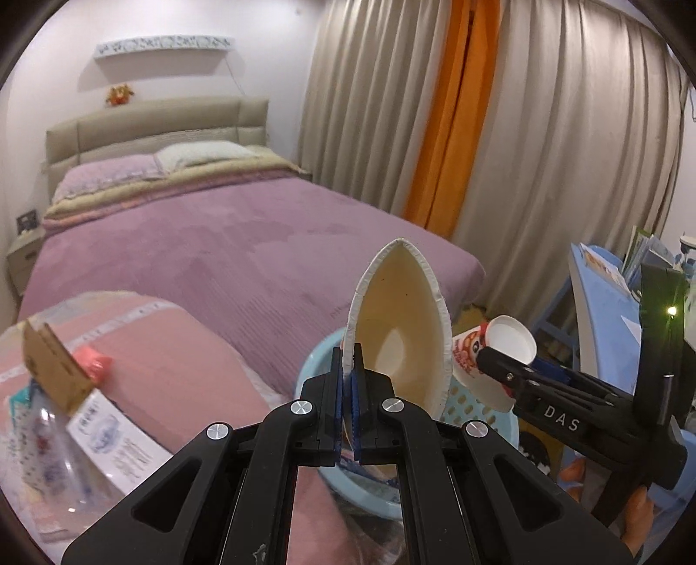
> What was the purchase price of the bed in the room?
The photo cannot show this.
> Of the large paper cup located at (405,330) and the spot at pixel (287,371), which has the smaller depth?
the large paper cup located at (405,330)
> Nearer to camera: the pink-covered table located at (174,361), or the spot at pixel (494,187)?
the pink-covered table located at (174,361)
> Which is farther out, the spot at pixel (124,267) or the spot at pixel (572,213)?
the spot at pixel (572,213)
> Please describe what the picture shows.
A black gripper holds a cream-coloured, curved object in a bedroom with a purple-covered bed, beige and orange curtains, a pink-covered surface and a light blue basket, while a second gripper at the right holds a red-and-white cup.
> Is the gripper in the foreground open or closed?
Closed on an object.
